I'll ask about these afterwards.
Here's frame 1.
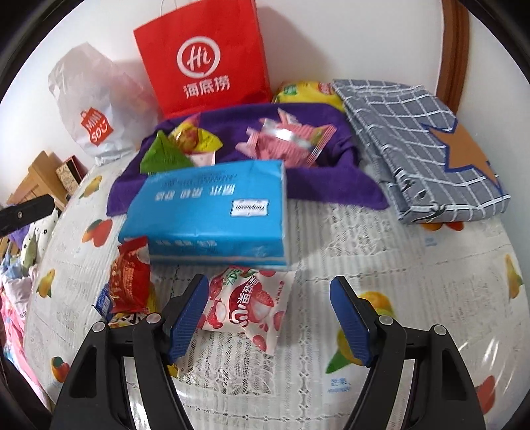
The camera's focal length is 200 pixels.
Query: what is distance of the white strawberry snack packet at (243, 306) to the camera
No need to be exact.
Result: 14 centimetres
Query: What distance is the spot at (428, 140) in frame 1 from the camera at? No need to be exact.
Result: 24 centimetres
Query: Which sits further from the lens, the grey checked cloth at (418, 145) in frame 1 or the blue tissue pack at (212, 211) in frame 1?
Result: the grey checked cloth
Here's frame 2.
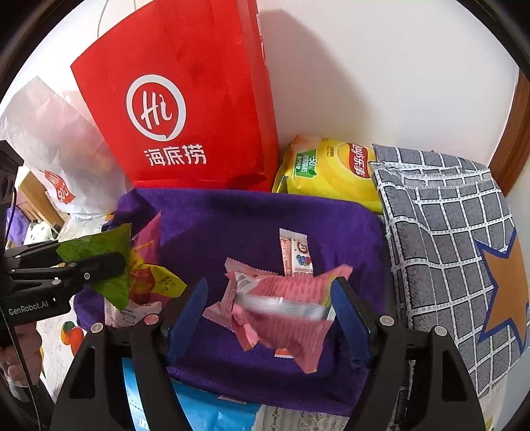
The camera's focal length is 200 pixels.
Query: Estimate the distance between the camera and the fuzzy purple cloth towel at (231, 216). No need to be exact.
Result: 25 centimetres
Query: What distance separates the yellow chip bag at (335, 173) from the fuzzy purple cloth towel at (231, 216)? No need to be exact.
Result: 14 centimetres
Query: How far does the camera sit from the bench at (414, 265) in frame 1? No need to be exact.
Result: 16 centimetres
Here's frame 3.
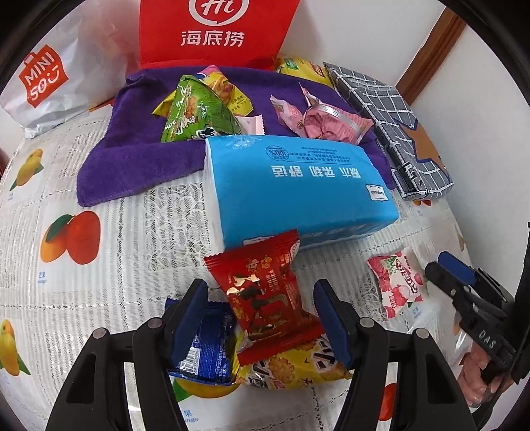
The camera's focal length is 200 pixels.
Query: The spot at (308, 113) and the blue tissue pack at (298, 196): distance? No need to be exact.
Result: 15 centimetres
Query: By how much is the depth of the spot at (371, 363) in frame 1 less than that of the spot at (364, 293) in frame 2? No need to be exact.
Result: 10 centimetres
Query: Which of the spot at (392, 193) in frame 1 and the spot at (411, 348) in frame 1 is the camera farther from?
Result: the spot at (392, 193) in frame 1
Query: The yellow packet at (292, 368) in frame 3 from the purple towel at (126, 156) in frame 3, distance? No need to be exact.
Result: 19 centimetres
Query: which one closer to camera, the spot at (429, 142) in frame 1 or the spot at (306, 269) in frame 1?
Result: the spot at (306, 269) in frame 1
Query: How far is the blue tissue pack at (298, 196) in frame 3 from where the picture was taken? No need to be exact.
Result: 12 centimetres
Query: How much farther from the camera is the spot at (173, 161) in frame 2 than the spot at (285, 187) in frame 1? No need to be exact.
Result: 5 centimetres
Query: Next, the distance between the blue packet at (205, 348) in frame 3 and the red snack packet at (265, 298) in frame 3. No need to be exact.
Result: 6 centimetres
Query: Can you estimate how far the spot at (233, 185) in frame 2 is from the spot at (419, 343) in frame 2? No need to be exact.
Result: 23 centimetres
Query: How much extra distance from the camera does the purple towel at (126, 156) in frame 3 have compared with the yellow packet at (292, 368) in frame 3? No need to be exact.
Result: 4 centimetres
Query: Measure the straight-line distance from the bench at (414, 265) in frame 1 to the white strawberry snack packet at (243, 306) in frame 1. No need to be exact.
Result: 16 centimetres
